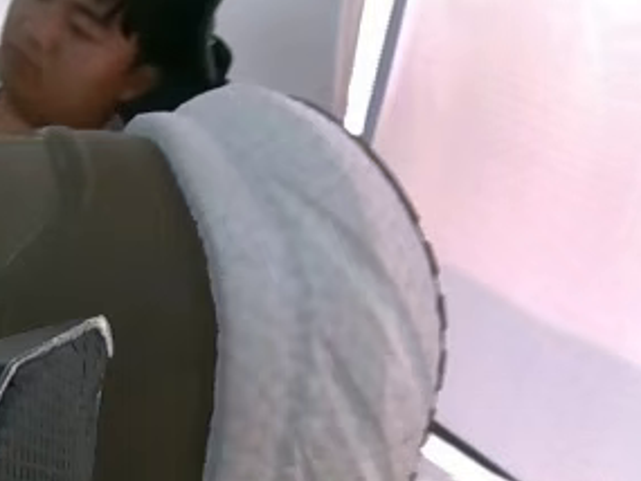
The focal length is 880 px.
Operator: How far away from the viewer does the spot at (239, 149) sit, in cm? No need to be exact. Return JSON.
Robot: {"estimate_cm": 15}
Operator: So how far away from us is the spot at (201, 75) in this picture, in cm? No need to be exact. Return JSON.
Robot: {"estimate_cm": 94}
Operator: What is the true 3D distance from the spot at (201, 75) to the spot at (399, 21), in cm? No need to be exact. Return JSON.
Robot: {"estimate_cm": 25}
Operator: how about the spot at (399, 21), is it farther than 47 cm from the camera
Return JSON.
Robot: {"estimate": true}
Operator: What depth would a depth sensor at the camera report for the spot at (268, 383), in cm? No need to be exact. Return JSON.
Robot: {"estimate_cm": 13}
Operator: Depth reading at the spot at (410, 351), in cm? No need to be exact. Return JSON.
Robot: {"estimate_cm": 14}
